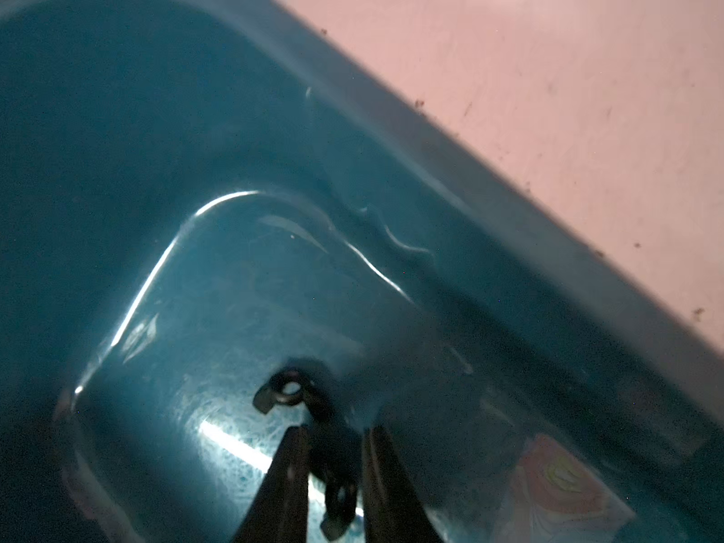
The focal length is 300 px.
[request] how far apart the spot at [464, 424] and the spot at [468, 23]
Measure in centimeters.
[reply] The vector from the spot at [464, 424] to the spot at [468, 23] has a length of 12.2 cm.
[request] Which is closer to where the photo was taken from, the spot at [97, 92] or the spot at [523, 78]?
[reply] Between the spot at [97, 92] and the spot at [523, 78], the one more in the foreground is the spot at [97, 92].
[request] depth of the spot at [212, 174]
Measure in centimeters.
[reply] Looking through the camera, the spot at [212, 174] is about 10.0 cm away.
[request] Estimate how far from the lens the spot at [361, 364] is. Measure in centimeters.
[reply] The range from the camera to the spot at [361, 364] is 10.3 cm.
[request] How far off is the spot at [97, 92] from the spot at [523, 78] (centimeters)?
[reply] The spot at [523, 78] and the spot at [97, 92] sit about 12.0 cm from each other.
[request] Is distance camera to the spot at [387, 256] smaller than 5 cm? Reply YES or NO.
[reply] NO
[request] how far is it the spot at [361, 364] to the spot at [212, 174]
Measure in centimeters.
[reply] In the real scene, the spot at [361, 364] and the spot at [212, 174] are separated by 7.8 cm, point to point.
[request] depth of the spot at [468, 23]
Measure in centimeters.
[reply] The range from the camera to the spot at [468, 23] is 10.3 cm.
